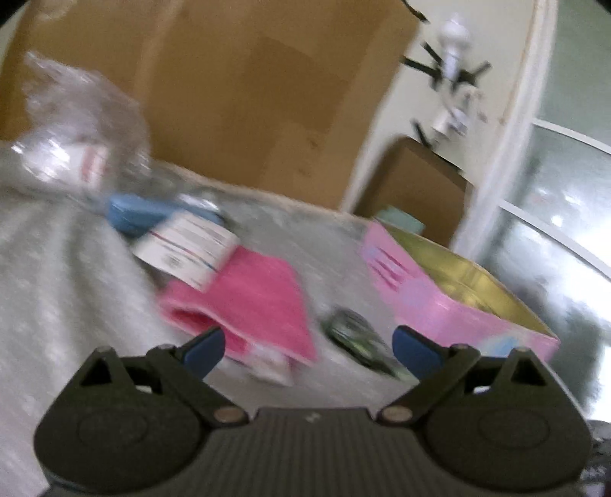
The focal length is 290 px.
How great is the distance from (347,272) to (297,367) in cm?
22.3

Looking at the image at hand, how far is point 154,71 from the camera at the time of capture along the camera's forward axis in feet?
0.999

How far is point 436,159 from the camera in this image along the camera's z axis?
0.571 m

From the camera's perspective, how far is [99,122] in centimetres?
26.5

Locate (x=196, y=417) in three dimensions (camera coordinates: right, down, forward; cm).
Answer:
(-2.8, 3.7, 5.5)

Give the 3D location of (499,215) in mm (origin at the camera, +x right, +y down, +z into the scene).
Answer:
(504, -120, 642)

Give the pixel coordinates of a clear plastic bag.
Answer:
(72, 134)

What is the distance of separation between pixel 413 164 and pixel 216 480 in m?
0.603

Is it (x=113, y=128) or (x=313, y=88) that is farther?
(x=313, y=88)

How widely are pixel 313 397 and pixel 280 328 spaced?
2.36 inches

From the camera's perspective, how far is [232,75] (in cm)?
35.6

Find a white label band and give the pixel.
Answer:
(187, 252)

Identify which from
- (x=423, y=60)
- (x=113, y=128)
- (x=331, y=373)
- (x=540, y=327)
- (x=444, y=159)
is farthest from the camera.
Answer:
(x=444, y=159)

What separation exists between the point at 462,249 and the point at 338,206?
1.349 ft

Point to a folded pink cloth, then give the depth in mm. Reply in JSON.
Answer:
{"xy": [248, 302], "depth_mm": 225}

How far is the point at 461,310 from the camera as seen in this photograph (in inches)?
10.34

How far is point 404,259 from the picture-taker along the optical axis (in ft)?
1.164

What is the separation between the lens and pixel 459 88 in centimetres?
47.4

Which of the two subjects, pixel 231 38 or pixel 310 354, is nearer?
pixel 310 354

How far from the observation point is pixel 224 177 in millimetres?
447

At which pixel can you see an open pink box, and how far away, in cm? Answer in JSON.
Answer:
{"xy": [427, 302], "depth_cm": 28.1}
